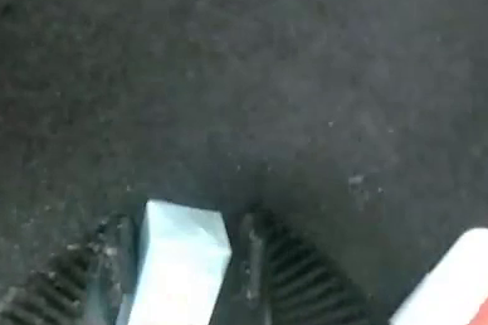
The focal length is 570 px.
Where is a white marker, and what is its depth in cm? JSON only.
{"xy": [443, 304], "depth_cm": 12.3}
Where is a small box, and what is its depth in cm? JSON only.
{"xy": [185, 251], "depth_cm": 10.9}
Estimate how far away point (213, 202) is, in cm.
11.7
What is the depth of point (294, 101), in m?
0.11
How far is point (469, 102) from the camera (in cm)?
11.0
